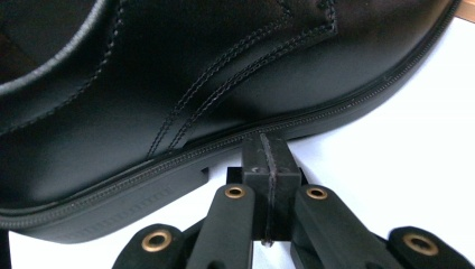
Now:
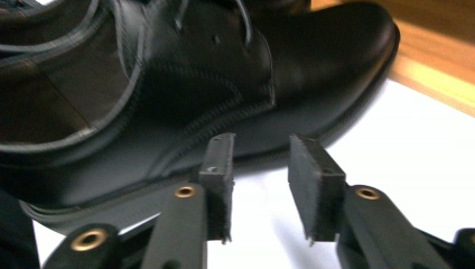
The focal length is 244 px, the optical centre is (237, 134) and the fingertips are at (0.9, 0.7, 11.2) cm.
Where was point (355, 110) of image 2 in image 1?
[426, 47]
